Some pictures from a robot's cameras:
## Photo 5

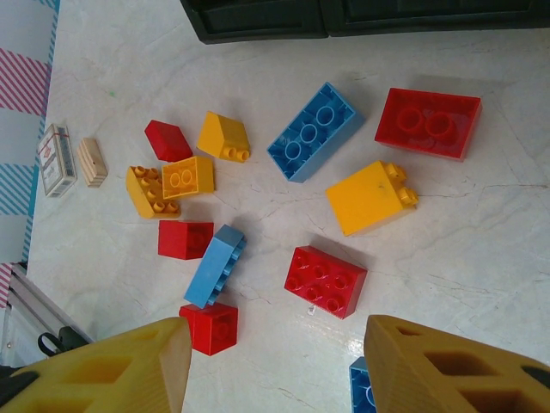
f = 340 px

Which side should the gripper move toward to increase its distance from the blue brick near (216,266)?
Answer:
right
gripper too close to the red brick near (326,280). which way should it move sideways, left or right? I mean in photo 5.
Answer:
left
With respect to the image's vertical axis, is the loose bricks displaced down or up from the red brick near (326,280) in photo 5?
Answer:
up
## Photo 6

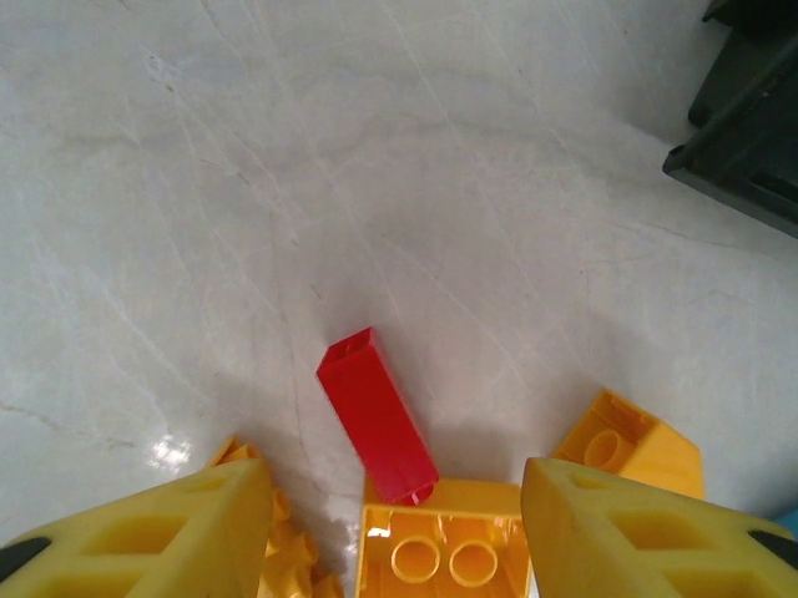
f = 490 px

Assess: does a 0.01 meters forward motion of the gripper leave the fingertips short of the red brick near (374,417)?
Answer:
yes
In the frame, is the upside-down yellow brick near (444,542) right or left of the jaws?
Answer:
right
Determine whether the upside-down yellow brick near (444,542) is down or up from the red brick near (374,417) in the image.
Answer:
down
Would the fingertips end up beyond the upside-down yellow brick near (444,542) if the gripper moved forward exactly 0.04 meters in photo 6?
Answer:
yes
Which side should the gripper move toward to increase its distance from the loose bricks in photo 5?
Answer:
left
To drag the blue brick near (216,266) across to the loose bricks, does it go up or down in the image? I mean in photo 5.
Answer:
up
